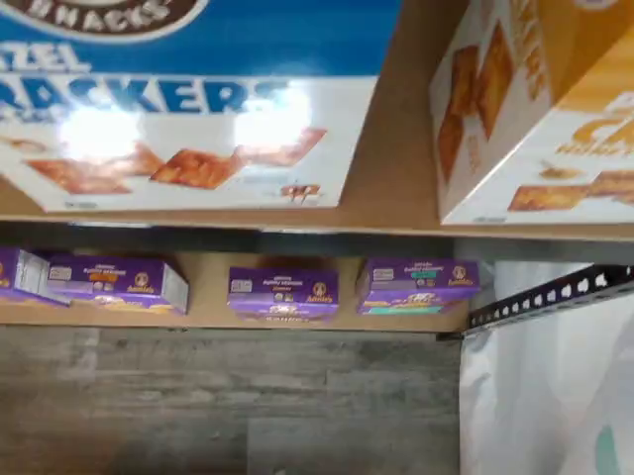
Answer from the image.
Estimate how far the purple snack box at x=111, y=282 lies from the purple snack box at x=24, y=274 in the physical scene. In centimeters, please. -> Approximately 11.8 cm.
